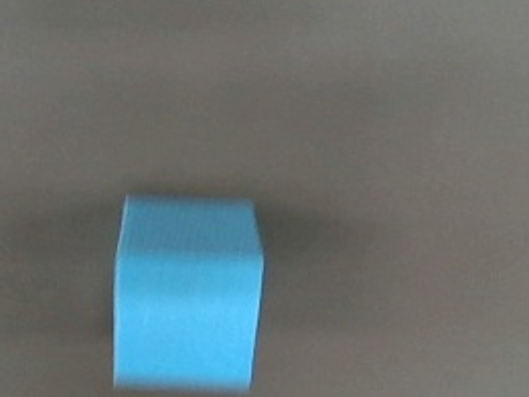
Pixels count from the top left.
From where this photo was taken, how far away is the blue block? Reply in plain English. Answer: The camera is 31.9 centimetres from the blue block.
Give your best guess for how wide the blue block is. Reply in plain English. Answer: Just about 5.8 centimetres.
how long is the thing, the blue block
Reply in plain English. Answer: around 8.5 centimetres
